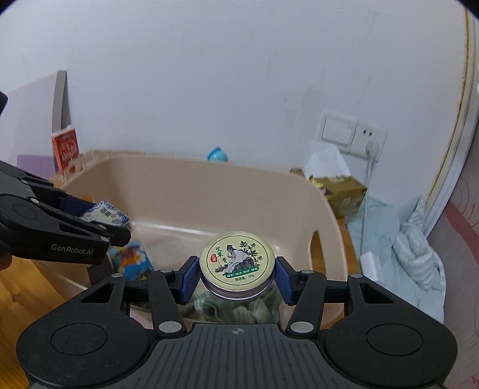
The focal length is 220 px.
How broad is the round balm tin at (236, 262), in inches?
In reality, the round balm tin at (236, 262) is 1.8 in wide.
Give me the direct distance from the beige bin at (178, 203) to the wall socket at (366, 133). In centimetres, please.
Measured point to point, the beige bin at (178, 203) and the wall socket at (366, 133) are 44.9 cm apart.
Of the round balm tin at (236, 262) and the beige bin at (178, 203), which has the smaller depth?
Of the beige bin at (178, 203) and the round balm tin at (236, 262), the one nearer the lens is the round balm tin.
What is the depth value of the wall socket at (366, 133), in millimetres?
The estimated depth of the wall socket at (366, 133) from the camera is 445 mm.
